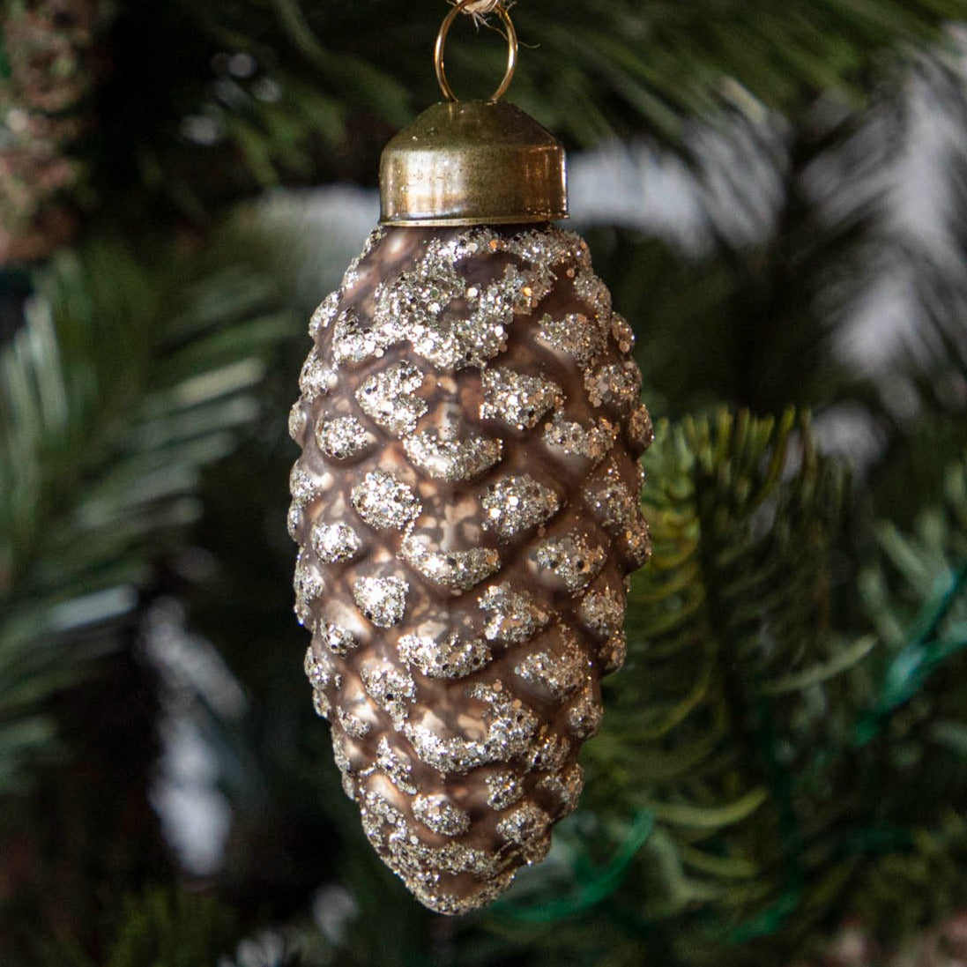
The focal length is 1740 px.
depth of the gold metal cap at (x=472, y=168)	21cm.
